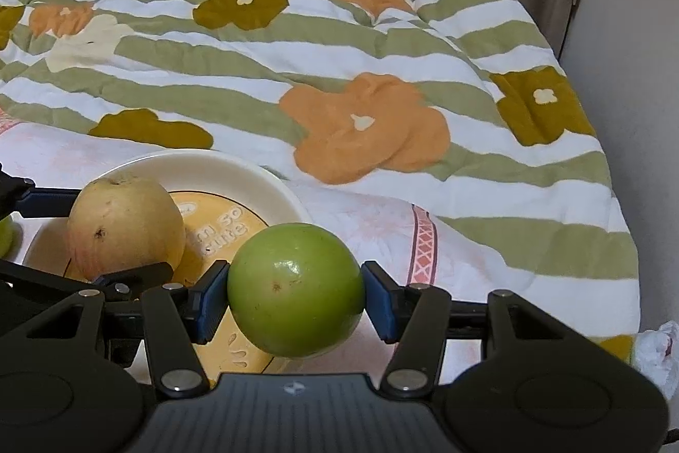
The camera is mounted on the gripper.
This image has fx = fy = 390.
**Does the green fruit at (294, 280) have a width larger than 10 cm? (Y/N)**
N

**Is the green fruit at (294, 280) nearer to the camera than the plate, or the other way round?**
In the comparison between the plate and the green fruit at (294, 280), the closer to the camera is the green fruit.

